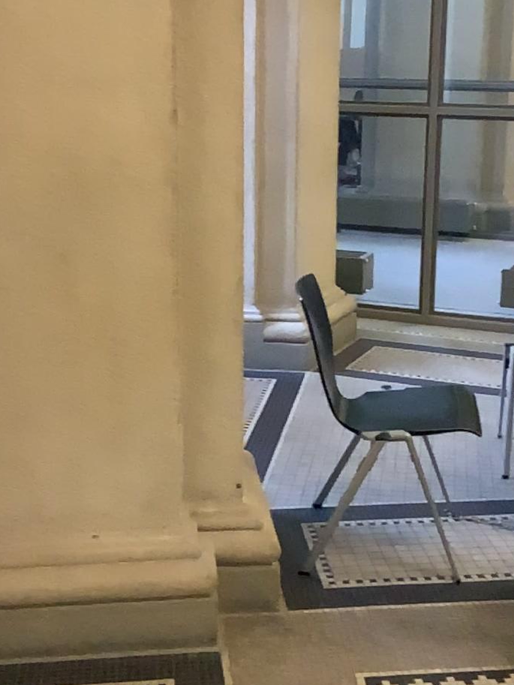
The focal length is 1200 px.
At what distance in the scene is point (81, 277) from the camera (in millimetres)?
2930

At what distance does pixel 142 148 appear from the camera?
9.38 ft

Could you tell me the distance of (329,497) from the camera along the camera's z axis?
3970 mm

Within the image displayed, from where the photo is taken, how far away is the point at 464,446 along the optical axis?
4.42 meters

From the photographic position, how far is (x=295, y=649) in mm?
3080

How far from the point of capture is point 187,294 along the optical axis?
3113mm

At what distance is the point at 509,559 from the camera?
11.8 ft

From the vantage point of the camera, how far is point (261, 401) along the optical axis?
4858mm

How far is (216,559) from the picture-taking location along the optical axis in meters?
3.41
